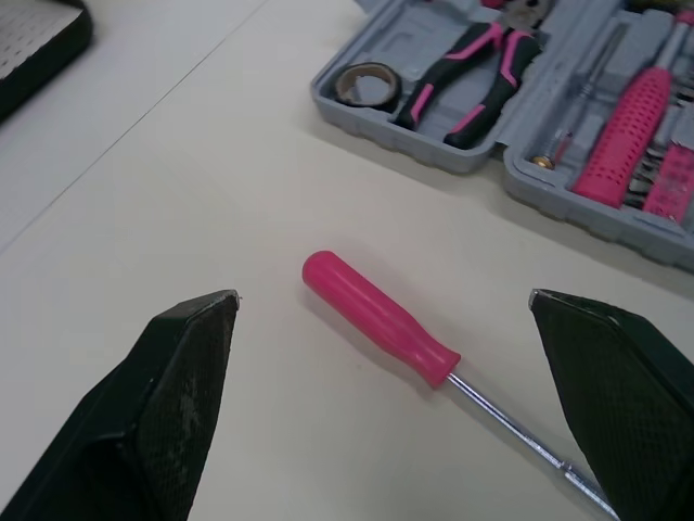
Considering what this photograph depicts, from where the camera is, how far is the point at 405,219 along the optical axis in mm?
232

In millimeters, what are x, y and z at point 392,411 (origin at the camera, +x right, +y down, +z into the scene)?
(19, 67, 192)

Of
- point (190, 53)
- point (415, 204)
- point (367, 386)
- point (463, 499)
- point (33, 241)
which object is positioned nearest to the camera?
point (463, 499)

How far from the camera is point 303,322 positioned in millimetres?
217

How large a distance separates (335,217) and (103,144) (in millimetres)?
186

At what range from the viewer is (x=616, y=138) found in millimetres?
215

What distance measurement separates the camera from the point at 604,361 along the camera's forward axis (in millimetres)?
73

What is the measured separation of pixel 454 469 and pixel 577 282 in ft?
0.34

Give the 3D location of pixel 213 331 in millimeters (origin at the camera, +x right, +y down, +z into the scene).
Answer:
(-27, 13, 84)

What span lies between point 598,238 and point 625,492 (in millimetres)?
171

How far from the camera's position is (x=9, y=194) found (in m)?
0.29

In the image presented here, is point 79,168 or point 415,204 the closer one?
point 415,204

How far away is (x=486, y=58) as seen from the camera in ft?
0.88

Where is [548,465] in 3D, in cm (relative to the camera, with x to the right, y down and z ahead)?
(8.1, 8.2, 17.3)

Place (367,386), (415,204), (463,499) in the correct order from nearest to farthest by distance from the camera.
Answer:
1. (463,499)
2. (367,386)
3. (415,204)

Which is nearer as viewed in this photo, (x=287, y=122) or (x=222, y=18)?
(x=287, y=122)

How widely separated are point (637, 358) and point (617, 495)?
0.02 metres

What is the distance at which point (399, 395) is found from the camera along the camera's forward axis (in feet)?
0.64

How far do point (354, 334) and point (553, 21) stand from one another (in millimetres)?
229

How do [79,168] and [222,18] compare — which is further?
[222,18]

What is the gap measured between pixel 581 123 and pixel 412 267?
0.12 meters

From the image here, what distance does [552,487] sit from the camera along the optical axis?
16.9 cm

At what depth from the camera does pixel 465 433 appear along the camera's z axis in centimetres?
18.3
